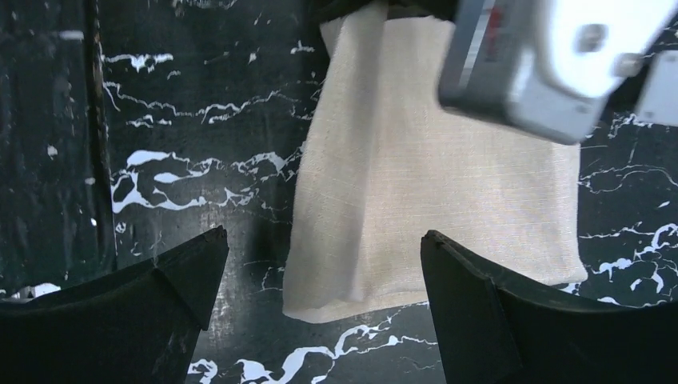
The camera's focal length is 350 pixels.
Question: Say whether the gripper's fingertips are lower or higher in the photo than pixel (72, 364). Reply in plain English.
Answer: In the photo, the gripper's fingertips appear higher than pixel (72, 364).

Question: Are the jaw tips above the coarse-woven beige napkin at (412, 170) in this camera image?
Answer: No.

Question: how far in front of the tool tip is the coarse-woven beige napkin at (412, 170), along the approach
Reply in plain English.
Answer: The remaining forward travel before the fingers are even with the coarse-woven beige napkin at (412, 170) is 8.7cm.

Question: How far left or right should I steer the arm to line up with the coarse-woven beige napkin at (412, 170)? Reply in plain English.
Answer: With respect to the gripper tips, the lateral displacement of the coarse-woven beige napkin at (412, 170) is 6.0cm right.

